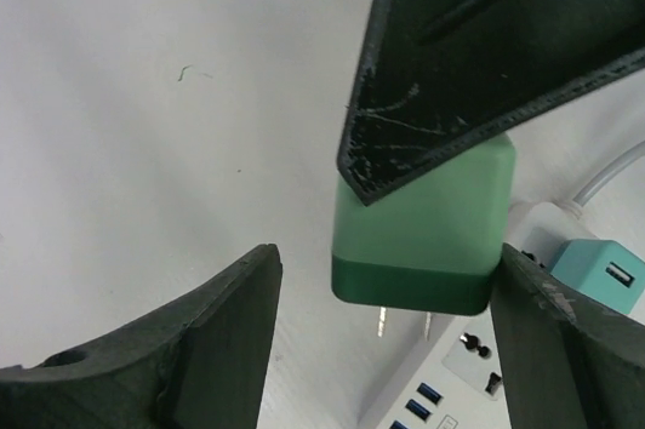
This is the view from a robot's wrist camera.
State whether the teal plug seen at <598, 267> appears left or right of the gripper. Right.
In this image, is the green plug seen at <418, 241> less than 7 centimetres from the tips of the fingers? Yes.
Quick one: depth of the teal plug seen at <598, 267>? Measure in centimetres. 21.3 centimetres.
